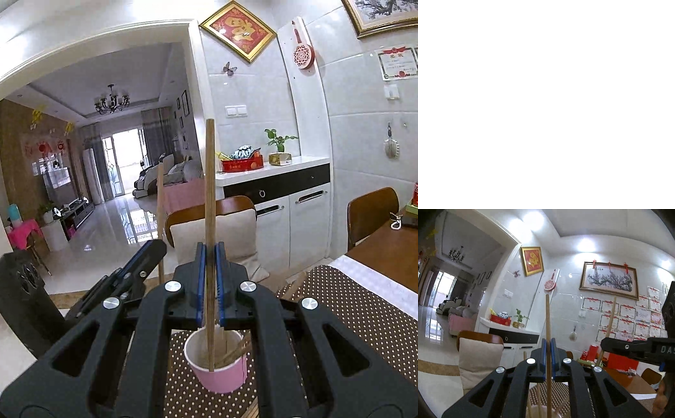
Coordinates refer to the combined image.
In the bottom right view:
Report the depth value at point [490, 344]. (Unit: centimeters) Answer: The depth is 68.8 cm.
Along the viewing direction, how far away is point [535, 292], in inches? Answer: Roughly 70.7 in.
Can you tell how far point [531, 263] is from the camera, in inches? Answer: Close to 60.2 in.
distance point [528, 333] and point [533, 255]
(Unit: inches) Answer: It comes to 52.6 in.
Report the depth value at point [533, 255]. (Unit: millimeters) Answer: About 1500 mm from the camera.
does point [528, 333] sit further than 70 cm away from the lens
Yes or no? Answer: Yes
